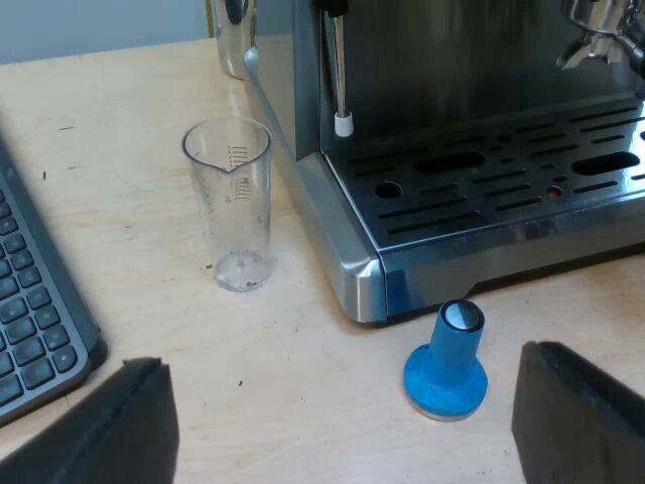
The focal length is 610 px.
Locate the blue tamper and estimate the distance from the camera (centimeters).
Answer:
(446,368), 34.7 centimeters

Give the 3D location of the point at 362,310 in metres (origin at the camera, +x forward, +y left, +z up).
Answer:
(0.389, -0.020, -0.034)

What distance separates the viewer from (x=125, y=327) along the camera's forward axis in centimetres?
40.9

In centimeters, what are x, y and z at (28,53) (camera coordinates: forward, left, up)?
(85.4, 41.9, 28.2)

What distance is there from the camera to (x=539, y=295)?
43.6 cm

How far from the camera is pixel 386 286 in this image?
382 millimetres

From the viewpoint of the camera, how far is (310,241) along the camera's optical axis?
18.26 inches

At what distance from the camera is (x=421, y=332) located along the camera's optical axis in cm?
41.0

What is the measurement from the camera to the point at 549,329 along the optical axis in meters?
0.415

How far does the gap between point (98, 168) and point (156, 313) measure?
0.178 metres

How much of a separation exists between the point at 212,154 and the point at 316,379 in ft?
0.515

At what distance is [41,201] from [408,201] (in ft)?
0.974

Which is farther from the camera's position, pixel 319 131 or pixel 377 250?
pixel 319 131

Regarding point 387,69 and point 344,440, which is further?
point 387,69

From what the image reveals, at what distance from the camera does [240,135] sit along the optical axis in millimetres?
385

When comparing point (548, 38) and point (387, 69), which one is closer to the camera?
point (387, 69)

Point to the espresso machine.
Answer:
(348,257)

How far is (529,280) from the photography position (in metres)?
0.445

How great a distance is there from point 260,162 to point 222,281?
110 millimetres
